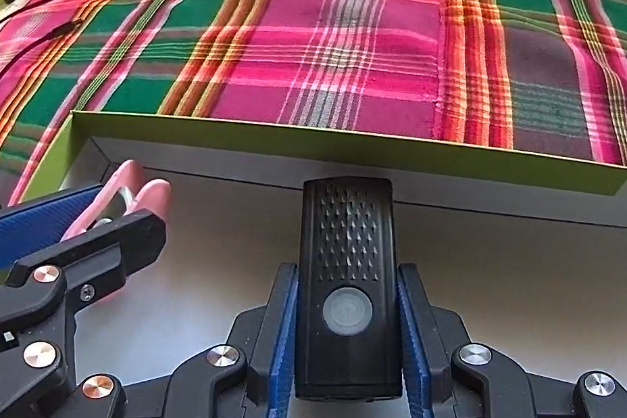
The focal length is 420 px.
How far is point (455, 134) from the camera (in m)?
0.159
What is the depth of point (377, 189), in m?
0.122
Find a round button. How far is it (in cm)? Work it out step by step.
Pixel: (347, 312)
Edges: (330, 329), (365, 293)
Apparent size = sqrt((365 - 330)^2 + (329 - 293)^2) = 50 px
True size ≈ 1.3 cm
Distance from the camera = focal length * true size / apparent size = 420 * 1.3 / 50 = 10.9 cm
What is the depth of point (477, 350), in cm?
7.9
